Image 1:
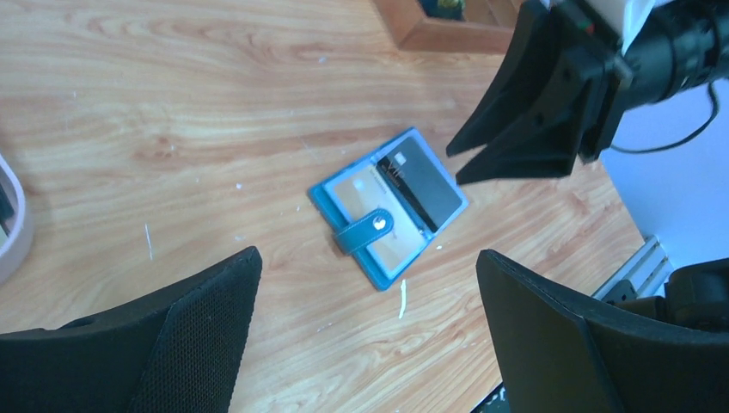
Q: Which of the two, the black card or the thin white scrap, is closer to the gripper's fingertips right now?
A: the thin white scrap
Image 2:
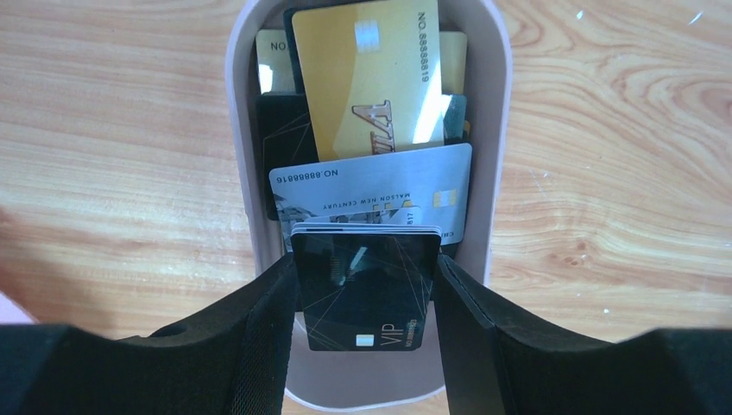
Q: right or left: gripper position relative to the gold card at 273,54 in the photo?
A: right
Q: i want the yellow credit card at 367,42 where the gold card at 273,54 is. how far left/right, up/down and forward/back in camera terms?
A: left by 3.6 cm / down by 0.2 cm / forward by 0.4 cm
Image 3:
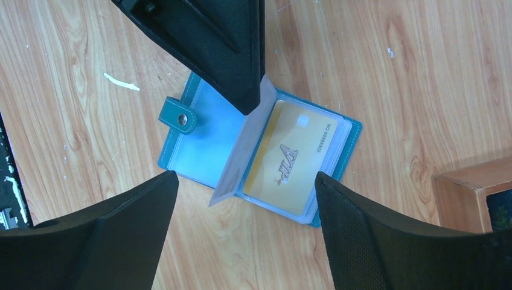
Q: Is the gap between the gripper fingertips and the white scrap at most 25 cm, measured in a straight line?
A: yes
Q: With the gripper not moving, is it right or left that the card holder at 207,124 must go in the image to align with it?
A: right
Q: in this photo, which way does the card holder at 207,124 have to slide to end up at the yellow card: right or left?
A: right
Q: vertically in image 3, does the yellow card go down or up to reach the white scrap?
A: up
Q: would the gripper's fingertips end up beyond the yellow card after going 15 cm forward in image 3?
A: yes
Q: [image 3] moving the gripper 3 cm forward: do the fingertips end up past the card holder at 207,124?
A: no
